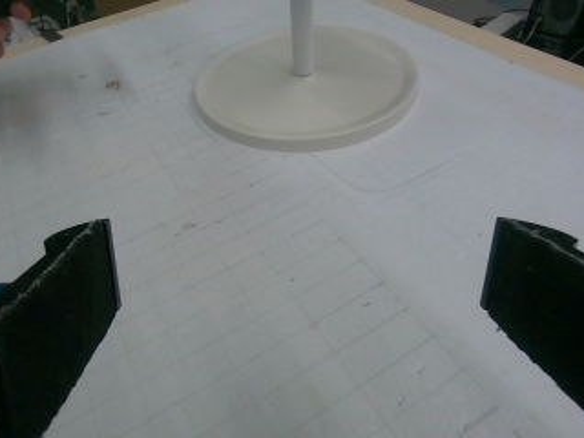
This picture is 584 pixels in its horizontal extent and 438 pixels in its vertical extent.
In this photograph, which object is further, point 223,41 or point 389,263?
point 223,41

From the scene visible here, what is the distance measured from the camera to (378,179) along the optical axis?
28.7 centimetres

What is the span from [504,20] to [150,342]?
72.15 inches

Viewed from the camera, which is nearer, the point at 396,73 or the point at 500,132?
the point at 500,132

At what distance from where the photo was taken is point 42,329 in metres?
0.061

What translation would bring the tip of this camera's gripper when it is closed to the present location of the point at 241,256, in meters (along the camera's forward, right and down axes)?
(0.133, -0.030, 0.017)

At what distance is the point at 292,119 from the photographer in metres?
0.322

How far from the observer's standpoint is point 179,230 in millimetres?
263

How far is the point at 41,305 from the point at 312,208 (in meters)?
0.217

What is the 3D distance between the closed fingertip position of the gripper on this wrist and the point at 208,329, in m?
0.122

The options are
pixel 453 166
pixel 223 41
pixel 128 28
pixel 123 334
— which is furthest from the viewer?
pixel 128 28

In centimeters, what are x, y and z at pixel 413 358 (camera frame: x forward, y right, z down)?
(19.9, 5.9, 6.8)

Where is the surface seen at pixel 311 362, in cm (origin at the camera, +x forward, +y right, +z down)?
(19.9, 0.9, 7.1)

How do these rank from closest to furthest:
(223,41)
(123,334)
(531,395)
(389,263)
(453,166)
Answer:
(531,395)
(123,334)
(389,263)
(453,166)
(223,41)

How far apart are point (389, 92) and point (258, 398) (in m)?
0.262

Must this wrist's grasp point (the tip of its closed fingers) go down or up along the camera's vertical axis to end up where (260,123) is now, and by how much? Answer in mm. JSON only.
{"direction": "up", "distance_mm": 84}

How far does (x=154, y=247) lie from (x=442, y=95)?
0.896ft

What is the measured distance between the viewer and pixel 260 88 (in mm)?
360

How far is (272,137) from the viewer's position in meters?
0.309

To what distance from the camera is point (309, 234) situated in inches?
10.06

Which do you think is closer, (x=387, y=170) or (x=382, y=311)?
(x=382, y=311)

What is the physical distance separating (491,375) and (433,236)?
85 millimetres

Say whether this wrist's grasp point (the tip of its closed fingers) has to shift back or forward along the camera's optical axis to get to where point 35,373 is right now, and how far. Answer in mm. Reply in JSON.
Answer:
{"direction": "back", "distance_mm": 54}

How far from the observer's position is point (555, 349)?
0.251ft

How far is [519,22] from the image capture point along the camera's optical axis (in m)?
1.563

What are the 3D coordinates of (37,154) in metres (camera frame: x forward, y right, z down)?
(0.332, -0.226, -0.058)

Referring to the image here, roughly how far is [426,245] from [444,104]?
0.159 meters
